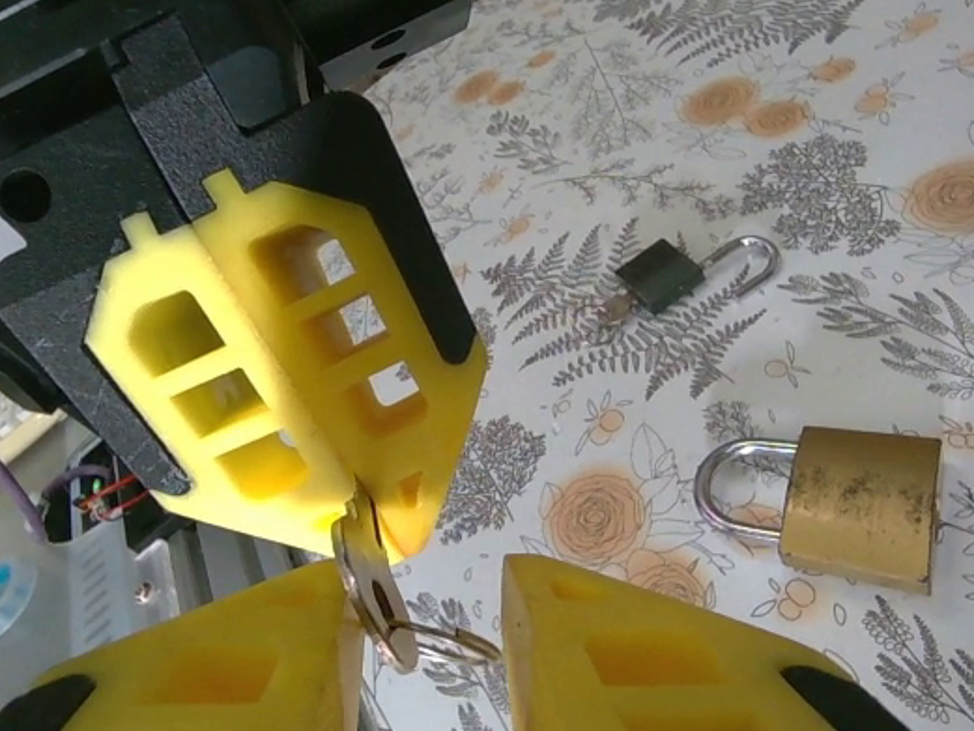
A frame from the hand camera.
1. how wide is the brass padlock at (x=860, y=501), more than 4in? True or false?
False.
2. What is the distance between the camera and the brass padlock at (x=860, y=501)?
0.216m.
